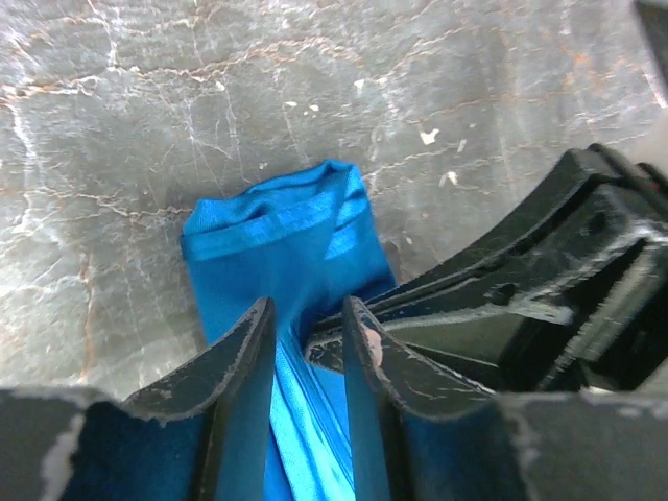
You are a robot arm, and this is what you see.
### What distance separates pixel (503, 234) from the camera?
The depth is 6.2in.

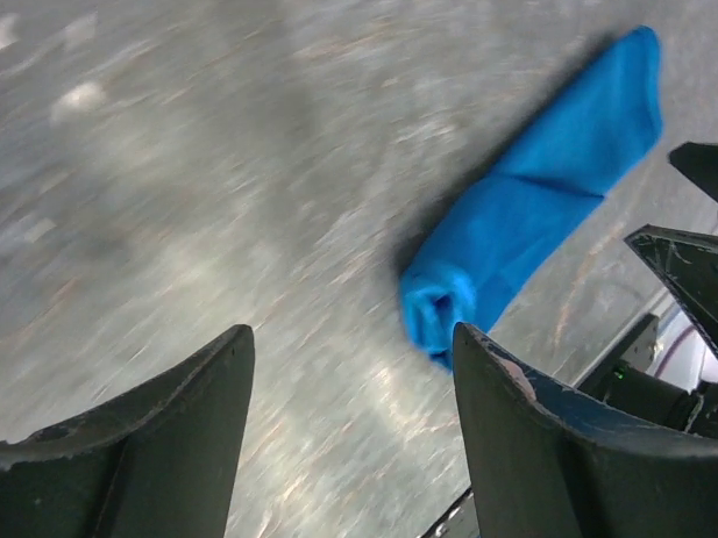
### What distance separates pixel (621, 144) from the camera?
The depth is 13.0in.

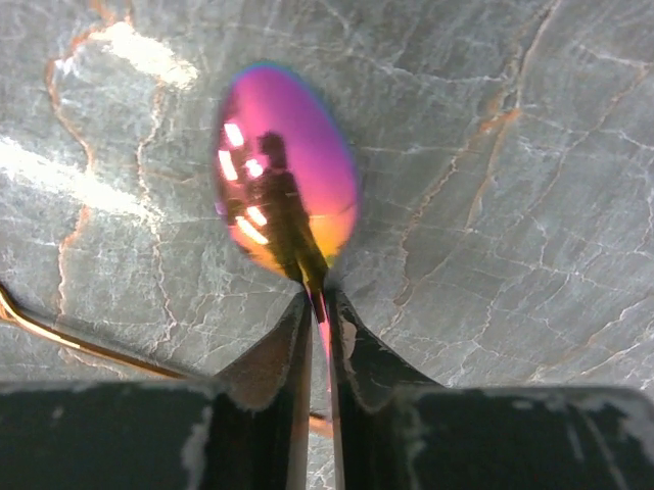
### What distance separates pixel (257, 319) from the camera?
The depth is 6.1in.

